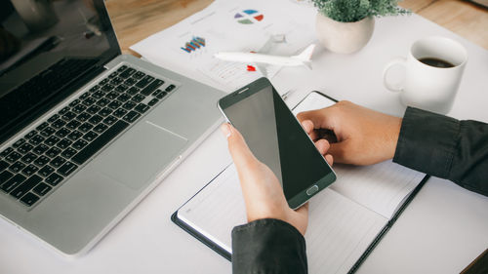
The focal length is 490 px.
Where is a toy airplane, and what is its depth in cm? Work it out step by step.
Position in the image: (270, 58)
Endpoints: (215, 56), (309, 58)
Size in the image = √((309 - 215)² + (58 - 56)²) = 94 px
True size ≈ 13.5 cm
Depth = focal length × true size / size in the image = 490 × 13.5 / 94 = 70.4 cm
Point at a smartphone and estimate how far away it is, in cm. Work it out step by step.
Position in the image: (277, 140)
Endpoints: (239, 89), (317, 192)
Size in the image = √((317 - 239)² + (192 - 89)²) = 129 px
True size ≈ 14.6 cm
Depth = focal length × true size / size in the image = 490 × 14.6 / 129 = 55.5 cm
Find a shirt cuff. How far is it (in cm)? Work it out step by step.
Position in the image: (427, 141)
Endpoints: (419, 109), (435, 176)
Size in the image = √((435 - 419)² + (176 - 109)²) = 69 px
True size ≈ 7.8 cm
Depth = focal length × true size / size in the image = 490 × 7.8 / 69 = 55.4 cm
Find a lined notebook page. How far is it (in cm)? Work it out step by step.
Position in the image: (322, 233)
Endpoints: (185, 204), (373, 239)
Size in the image = √((373 - 185)² + (239 - 204)²) = 191 px
True size ≈ 20.2 cm
Depth = focal length × true size / size in the image = 490 × 20.2 / 191 = 51.8 cm
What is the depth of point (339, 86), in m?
0.679
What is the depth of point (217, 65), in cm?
72.3
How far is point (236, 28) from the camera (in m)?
0.789
